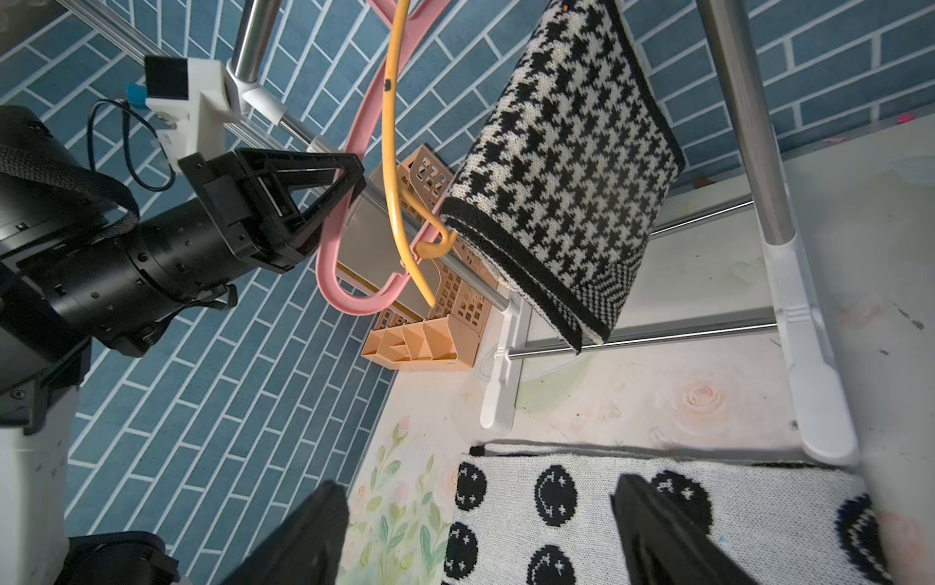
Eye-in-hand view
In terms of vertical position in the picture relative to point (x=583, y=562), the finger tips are further up.
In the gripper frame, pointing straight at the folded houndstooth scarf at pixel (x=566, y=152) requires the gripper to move up.
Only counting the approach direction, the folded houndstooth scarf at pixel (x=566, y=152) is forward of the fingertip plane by 26.7 centimeters.
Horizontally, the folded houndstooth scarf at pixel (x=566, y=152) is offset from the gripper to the right.
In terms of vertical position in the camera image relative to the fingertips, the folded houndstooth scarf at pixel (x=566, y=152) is further up.
